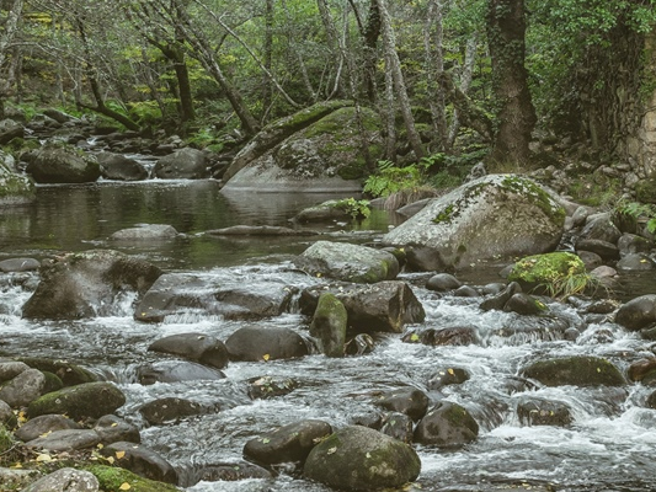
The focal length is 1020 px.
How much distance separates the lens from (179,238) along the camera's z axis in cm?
1884

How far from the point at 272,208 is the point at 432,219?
8388mm

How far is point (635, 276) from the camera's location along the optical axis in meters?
14.5

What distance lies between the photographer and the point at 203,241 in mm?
18314

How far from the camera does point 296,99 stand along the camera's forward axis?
38229 mm

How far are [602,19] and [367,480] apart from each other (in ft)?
46.2

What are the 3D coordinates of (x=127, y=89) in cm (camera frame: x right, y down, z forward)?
(-904, -716, 4790)

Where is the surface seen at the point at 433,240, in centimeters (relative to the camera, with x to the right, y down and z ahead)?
(165, -9, 1583)

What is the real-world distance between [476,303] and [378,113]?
649 inches

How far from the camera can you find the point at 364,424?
8.52 meters

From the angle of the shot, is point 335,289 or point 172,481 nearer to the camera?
point 172,481

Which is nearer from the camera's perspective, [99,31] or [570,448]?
[570,448]

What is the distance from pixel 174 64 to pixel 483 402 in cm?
2916

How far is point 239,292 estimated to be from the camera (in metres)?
13.2

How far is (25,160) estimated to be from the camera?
32.8 m

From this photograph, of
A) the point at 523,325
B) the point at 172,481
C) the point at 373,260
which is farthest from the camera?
the point at 373,260

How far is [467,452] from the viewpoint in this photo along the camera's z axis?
26.0 ft

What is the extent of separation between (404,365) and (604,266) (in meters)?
5.44

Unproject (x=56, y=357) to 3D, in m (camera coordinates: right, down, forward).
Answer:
(-2.79, 1.16, 10.98)

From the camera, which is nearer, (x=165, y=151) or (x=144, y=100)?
(x=165, y=151)

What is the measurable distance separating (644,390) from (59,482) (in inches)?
214

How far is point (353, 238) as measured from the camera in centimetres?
1853

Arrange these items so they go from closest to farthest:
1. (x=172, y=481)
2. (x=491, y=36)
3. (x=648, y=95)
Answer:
1. (x=172, y=481)
2. (x=648, y=95)
3. (x=491, y=36)
